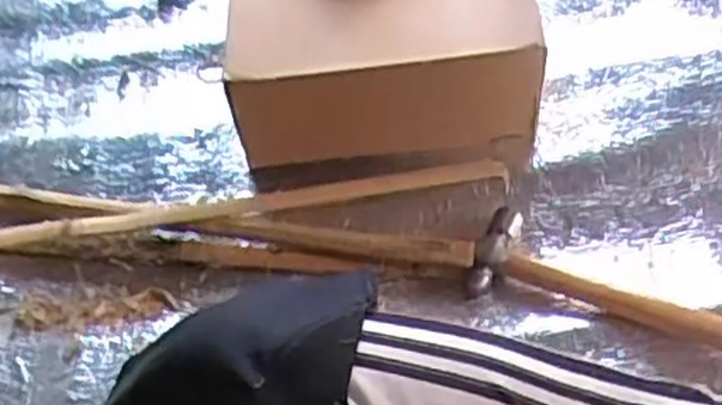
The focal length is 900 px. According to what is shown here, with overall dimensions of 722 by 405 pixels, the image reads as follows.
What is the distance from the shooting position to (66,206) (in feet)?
2.473

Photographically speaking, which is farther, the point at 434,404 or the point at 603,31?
the point at 603,31

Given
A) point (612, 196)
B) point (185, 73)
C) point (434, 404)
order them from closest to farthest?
point (434, 404)
point (612, 196)
point (185, 73)

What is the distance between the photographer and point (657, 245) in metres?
0.713

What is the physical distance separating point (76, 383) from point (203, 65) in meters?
0.314

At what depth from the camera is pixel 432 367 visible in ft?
1.669

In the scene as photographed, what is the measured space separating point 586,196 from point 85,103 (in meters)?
0.453

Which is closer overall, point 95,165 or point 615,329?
point 615,329

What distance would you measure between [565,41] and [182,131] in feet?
1.184

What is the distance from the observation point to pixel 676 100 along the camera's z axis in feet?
2.517

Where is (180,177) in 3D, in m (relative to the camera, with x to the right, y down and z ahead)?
(-0.154, -0.021, 0.781)

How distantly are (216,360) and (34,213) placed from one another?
1.062ft

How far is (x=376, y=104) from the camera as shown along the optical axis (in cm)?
72.9

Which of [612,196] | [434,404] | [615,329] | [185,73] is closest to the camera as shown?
[434,404]

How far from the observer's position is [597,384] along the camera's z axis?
0.503 metres

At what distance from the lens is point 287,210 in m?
0.729

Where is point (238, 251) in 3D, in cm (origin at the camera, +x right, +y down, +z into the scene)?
(-9.7, 3.8, 72.5)

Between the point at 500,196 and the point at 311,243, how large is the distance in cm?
16.0

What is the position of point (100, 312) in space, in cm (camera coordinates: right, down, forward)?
(-20.1, 8.5, 71.1)

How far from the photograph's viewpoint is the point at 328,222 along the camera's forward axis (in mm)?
720

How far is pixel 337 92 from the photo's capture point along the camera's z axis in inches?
28.35

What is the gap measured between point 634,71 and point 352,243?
30.3 centimetres

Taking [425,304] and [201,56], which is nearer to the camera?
[425,304]
